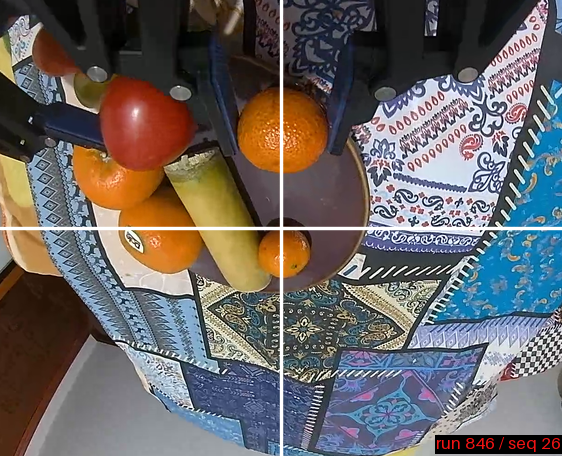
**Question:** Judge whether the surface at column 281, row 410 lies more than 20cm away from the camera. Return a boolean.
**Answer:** true

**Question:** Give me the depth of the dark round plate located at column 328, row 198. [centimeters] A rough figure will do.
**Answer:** 17cm

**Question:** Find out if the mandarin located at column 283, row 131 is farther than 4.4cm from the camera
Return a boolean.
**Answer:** true

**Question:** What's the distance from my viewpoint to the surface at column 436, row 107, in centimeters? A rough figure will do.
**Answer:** 13cm

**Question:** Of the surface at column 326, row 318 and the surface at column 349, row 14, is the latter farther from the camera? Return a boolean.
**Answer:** false

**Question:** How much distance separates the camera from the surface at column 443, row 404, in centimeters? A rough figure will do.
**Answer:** 29cm

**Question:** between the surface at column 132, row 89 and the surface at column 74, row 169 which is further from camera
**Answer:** the surface at column 74, row 169

